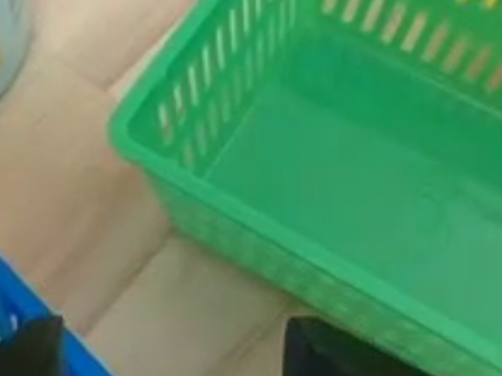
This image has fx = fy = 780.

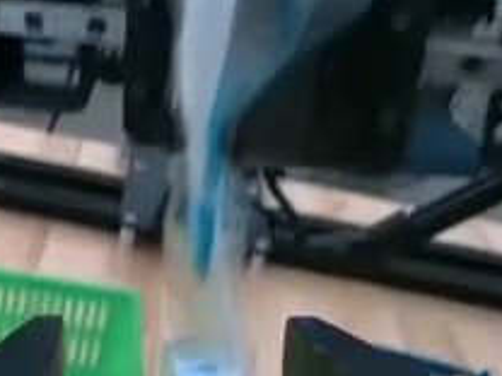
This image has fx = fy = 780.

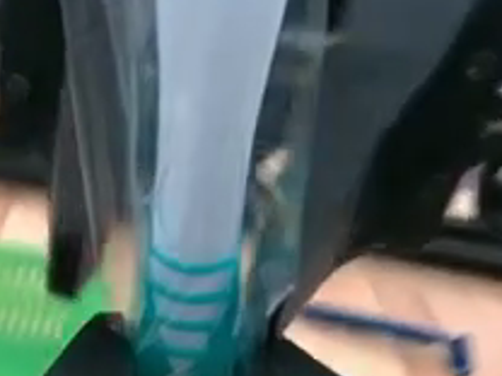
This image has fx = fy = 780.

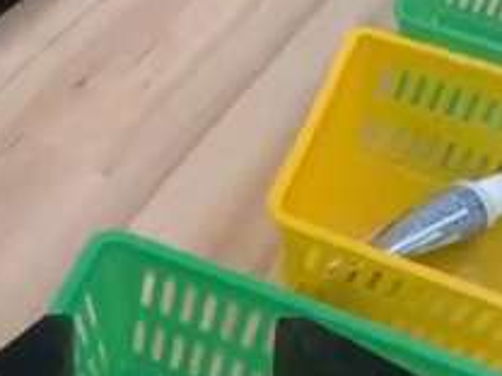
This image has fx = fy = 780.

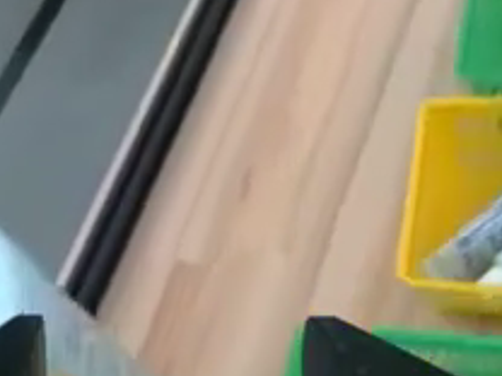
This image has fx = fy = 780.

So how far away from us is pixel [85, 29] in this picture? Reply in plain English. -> 193.2 centimetres, roughly.
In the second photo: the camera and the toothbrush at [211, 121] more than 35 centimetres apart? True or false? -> false
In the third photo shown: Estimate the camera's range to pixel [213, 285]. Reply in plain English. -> 9.2 centimetres or so.
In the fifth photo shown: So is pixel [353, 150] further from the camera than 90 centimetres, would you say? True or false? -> false
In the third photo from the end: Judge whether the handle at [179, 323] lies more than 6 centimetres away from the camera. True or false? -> true
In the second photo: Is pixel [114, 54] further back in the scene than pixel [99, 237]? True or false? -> false
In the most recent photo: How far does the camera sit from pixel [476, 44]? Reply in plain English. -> About 49.7 centimetres.
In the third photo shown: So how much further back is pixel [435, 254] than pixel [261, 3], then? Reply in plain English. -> Roughly 58.9 centimetres.
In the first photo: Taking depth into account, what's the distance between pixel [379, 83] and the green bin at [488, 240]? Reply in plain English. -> It's about 5.9 centimetres.
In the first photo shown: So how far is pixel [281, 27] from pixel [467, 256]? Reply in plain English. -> About 8.8 centimetres, straight-line.
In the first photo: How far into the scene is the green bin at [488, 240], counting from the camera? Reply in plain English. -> Roughly 24.3 centimetres.
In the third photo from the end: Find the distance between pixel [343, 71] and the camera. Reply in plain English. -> That's 12.6 centimetres.
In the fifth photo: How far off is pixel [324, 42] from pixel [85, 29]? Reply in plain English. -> About 146.7 centimetres, straight-line.
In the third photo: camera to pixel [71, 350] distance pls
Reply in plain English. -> The camera is 9.0 centimetres from pixel [71, 350].
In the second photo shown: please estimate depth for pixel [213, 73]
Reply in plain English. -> Roughly 14.6 centimetres from the viewpoint.
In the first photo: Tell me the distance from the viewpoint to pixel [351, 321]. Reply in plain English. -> About 21.0 centimetres.
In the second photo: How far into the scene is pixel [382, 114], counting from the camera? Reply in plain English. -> Roughly 20.6 centimetres from the viewpoint.
